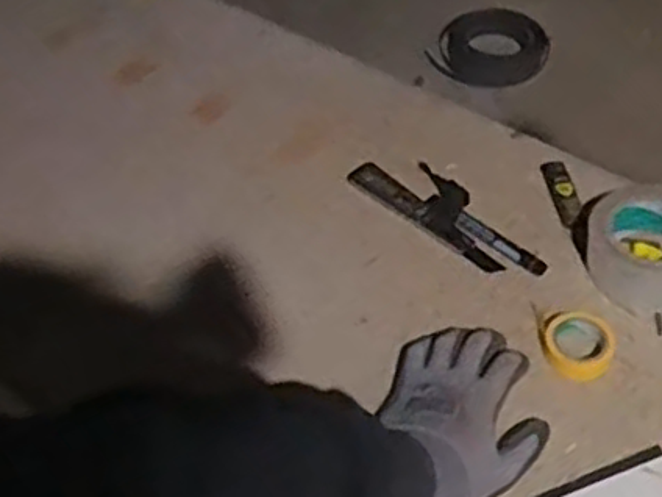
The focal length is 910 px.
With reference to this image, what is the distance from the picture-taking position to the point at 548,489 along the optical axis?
0.68 metres

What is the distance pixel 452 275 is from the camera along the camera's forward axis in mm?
810

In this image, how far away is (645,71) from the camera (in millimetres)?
2324

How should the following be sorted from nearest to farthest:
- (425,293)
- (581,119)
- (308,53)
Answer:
(425,293), (308,53), (581,119)

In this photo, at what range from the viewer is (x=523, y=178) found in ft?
2.92

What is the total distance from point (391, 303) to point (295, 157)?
0.24 metres

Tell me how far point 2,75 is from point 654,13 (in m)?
1.96

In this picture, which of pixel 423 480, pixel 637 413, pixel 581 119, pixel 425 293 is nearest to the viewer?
pixel 423 480

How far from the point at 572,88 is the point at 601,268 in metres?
1.63

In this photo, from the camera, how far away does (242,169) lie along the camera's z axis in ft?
3.12

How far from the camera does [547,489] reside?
2.237ft

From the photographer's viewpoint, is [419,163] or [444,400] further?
[419,163]

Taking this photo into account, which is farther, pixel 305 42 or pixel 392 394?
pixel 305 42

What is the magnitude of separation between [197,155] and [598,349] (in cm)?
46.5

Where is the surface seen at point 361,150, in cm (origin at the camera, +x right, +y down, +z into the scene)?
(3.1, -9.9, 92.2)

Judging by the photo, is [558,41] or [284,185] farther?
[558,41]

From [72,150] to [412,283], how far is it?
0.51 m

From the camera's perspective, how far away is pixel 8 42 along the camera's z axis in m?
1.03

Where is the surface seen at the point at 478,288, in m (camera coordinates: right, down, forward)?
(0.130, 0.035, 0.801)

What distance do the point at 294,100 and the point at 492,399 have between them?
1.423 ft

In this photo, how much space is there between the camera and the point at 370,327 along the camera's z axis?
2.552 ft

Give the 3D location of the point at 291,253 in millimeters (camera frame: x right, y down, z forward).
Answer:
(-37, 5, 858)

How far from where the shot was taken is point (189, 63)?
99.9cm
